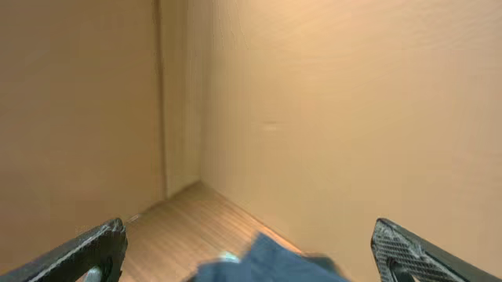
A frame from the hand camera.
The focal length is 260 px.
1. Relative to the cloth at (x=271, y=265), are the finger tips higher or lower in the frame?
Higher
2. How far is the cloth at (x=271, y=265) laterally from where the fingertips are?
Right 3.3 cm
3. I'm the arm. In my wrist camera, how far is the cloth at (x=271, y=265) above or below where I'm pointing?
Down 30.1 cm
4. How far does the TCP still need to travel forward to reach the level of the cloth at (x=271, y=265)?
22.0 cm
